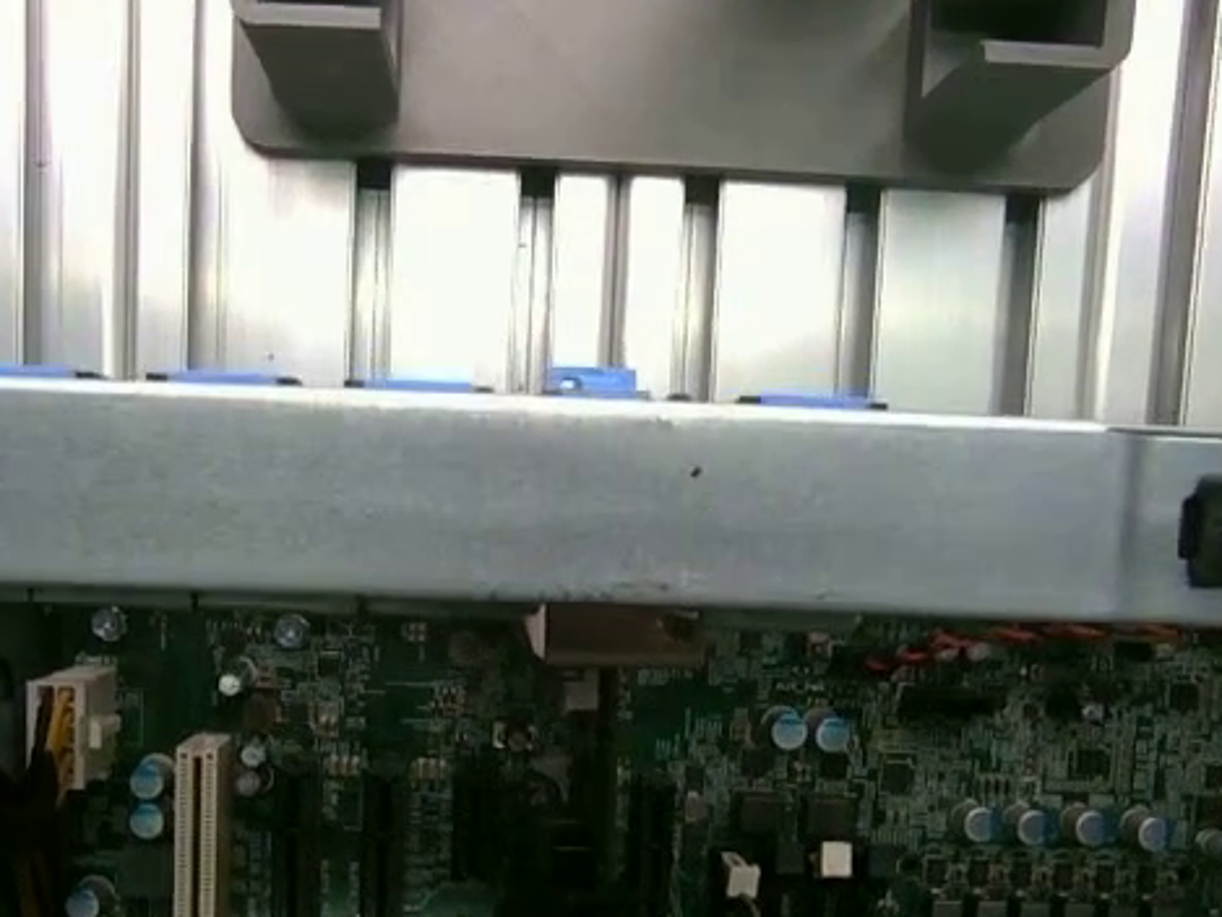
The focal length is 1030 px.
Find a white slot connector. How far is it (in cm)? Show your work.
Position in the image: (84, 691)
Edge pixels: (72, 668), (72, 788)
Size in the image = 788 - 668 = 120 px
Real size ≈ 2.5 cm
Distance from the camera = focal length * real size / size in the image = 1030 * 2.5 / 120 = 21.5 cm
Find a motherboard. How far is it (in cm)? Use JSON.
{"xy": [970, 834], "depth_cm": 23.3}
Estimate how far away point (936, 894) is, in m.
0.241
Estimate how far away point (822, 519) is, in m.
0.084
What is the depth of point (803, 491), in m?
0.084
